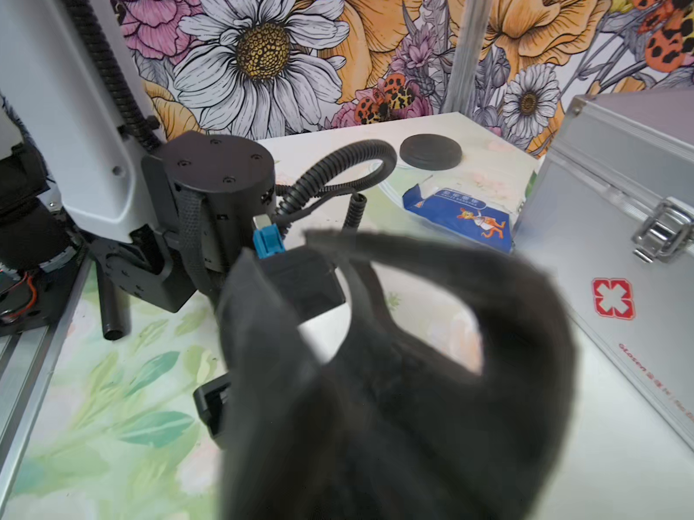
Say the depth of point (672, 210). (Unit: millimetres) Approximately 195 millimetres
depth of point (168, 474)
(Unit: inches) Approximately 8.0 inches
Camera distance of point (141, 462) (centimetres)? Approximately 20.8 centimetres
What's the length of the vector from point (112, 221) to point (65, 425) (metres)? Approximately 0.166 metres
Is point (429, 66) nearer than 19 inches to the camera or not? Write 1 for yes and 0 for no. 0
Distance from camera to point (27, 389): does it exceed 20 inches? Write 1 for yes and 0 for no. 0
